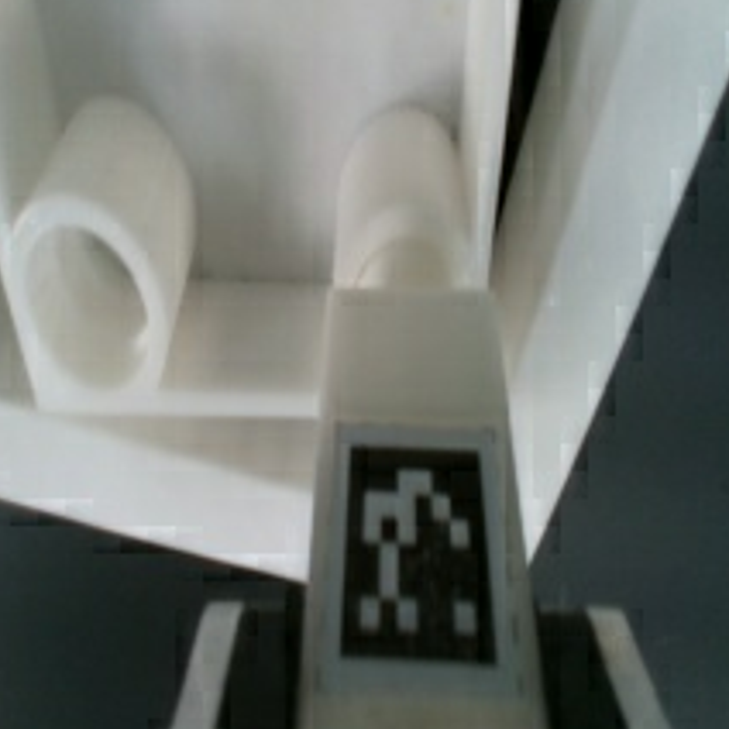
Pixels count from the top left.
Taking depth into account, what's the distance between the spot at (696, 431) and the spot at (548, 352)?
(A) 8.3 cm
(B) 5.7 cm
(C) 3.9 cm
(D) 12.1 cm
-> A
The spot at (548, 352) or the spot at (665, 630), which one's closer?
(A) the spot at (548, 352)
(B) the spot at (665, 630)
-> A
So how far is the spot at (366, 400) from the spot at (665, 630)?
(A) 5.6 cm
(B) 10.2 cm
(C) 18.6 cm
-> C
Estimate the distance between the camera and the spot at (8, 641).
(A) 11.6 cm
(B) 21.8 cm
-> B
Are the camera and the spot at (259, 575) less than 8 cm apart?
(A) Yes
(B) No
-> B
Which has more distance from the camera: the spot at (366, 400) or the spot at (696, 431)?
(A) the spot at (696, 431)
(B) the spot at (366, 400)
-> A
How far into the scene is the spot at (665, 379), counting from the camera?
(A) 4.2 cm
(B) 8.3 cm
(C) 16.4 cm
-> C
